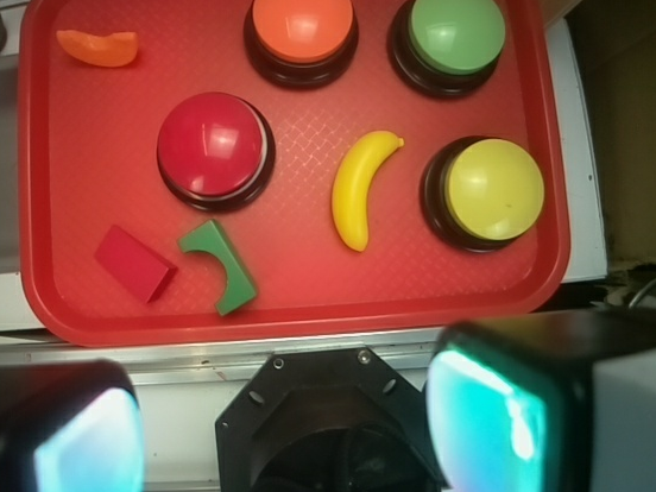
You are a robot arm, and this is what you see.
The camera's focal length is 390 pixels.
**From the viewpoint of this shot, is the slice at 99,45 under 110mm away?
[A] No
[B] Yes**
[A] No

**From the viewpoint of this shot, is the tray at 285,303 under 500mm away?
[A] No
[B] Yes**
[B] Yes

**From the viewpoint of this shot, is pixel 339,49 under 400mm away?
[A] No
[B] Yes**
[B] Yes

